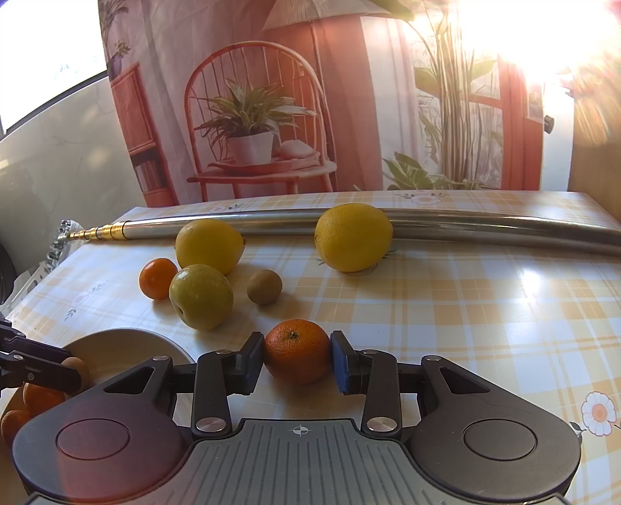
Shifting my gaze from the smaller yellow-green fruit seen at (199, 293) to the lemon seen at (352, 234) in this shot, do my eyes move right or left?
right
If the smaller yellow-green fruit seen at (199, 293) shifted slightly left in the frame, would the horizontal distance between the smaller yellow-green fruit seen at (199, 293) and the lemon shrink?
no
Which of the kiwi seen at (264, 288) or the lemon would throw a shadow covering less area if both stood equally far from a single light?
the kiwi
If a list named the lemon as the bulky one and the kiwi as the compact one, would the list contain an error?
no
